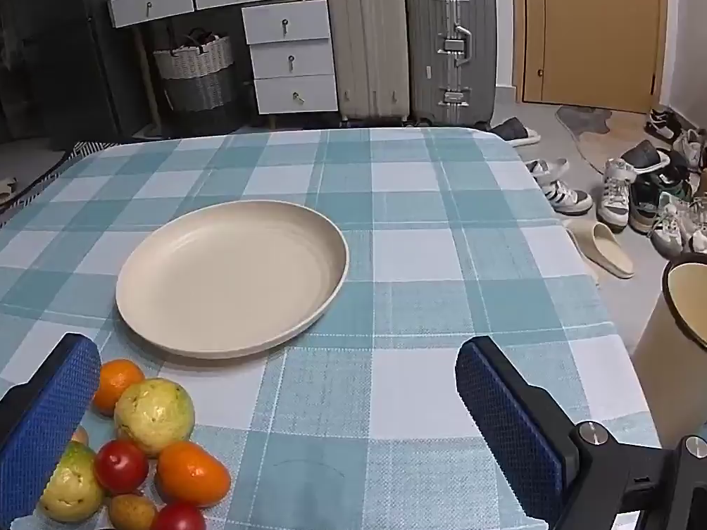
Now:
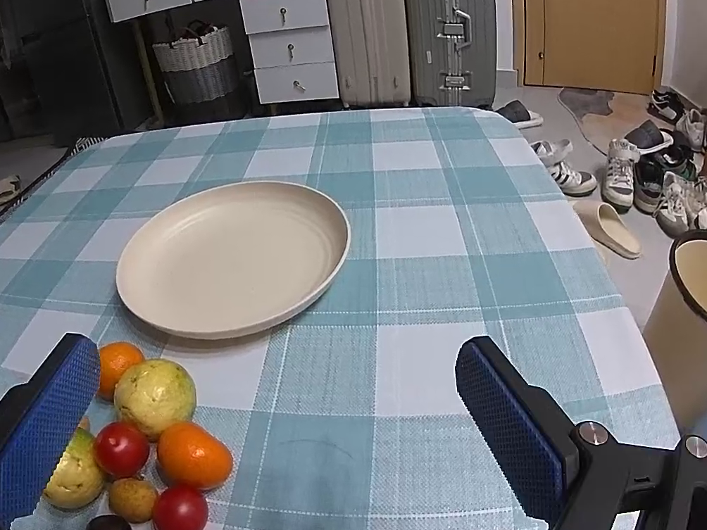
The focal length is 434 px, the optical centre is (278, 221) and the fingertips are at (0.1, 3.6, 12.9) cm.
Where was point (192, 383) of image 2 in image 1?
[191, 404]
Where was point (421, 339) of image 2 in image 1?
[415, 363]
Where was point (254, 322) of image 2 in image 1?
[252, 343]
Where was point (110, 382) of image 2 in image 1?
[109, 399]
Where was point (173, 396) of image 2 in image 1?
[172, 416]
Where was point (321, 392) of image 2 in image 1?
[316, 414]
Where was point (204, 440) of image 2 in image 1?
[203, 460]
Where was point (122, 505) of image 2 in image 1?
[122, 520]
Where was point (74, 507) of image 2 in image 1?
[73, 520]
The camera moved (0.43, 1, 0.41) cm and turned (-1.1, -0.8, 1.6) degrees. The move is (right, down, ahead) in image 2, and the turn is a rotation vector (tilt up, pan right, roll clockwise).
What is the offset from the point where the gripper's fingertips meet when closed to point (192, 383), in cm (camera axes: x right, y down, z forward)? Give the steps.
Same point in image 1: (191, 404)
Lens distortion: too large to triangulate
Depth by eye ≈ 24.4 cm
Right of the camera ≈ -5.2 cm
Down from the camera ≈ 9.7 cm
From the fingertips = (right, down, depth) - fingertips = (-5.2, 9.7, 24.4) - (0.1, 3.6, 12.9) = (-5.3, 6.1, 11.5) cm
Would closing now pinch that exact spot? no
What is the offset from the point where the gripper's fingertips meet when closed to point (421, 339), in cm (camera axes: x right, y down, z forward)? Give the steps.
Same point in image 1: (415, 363)
Lens distortion: too large to triangulate
Depth by eye ≈ 25.8 cm
Right of the camera ≈ 9.1 cm
Down from the camera ≈ 7.5 cm
From the fingertips = (right, down, depth) - fingertips = (9.1, 7.5, 25.8) - (0.1, 3.6, 12.9) = (9.0, 3.9, 12.9) cm
Would closing now pinch that exact spot? no
